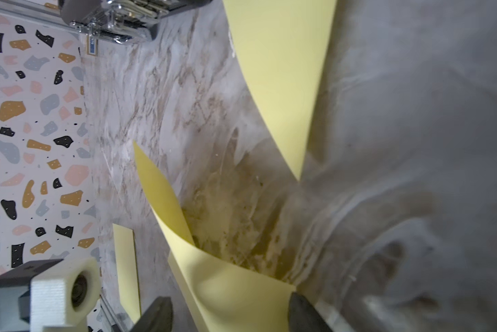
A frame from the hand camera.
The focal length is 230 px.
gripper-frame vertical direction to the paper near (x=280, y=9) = up
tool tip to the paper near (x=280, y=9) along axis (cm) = 6.0
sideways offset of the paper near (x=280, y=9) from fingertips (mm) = 21 right
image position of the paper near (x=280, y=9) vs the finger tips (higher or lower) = higher
